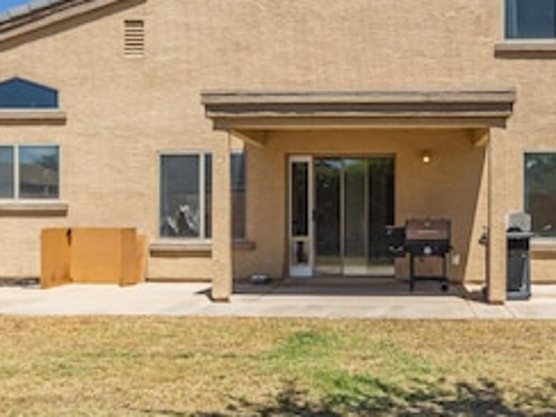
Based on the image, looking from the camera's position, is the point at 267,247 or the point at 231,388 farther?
the point at 267,247

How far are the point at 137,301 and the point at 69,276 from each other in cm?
314

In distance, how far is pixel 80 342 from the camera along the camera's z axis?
27.8ft

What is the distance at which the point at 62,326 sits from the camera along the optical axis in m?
9.56

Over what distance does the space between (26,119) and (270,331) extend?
8.87 meters

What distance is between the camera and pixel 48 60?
15.2 m

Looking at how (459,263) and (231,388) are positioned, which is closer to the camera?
(231,388)

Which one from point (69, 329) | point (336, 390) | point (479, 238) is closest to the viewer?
point (336, 390)

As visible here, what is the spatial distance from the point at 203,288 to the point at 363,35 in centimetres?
610

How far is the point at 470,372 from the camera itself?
21.3ft

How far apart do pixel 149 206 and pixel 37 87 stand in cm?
346

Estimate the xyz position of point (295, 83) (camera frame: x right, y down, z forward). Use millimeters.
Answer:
(438, -2600, 14290)

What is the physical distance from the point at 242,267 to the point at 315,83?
4.15 metres

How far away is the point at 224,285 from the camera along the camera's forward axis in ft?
37.5

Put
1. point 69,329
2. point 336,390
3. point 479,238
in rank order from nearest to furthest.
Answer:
point 336,390 < point 69,329 < point 479,238

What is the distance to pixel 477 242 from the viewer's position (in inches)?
527

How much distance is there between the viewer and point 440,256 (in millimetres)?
13020

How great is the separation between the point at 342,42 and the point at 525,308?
6.88 m

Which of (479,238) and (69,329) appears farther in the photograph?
(479,238)

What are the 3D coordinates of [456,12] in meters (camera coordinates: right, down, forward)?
(3.71, -4.00, 13.60)

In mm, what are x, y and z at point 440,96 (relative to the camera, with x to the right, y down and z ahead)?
(2646, -1783, 10630)

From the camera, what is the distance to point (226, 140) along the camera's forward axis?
1161 centimetres

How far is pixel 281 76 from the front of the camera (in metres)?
14.4
